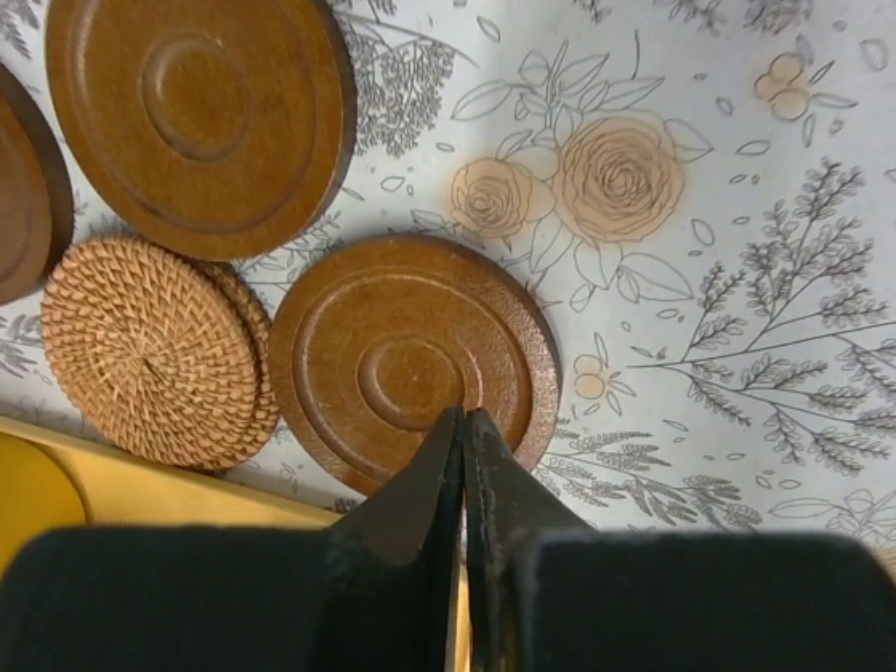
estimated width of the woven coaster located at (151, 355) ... 0.095 meters.
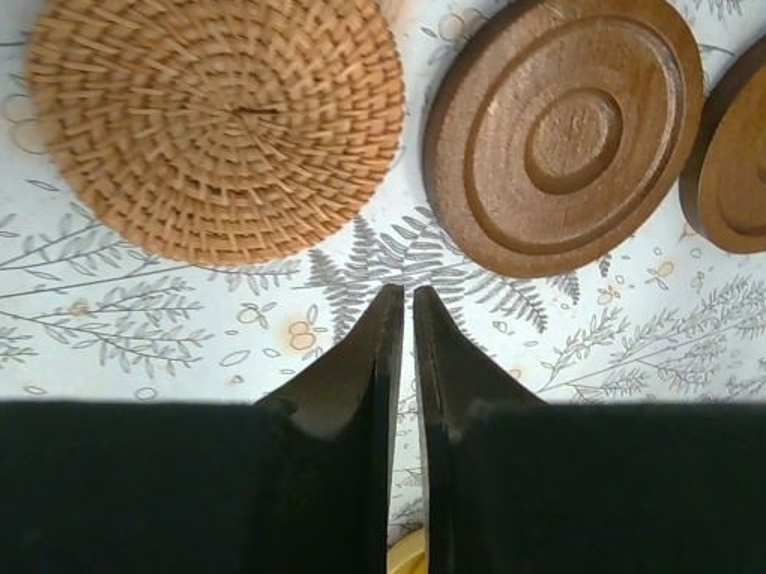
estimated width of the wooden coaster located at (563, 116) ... 0.105 meters.
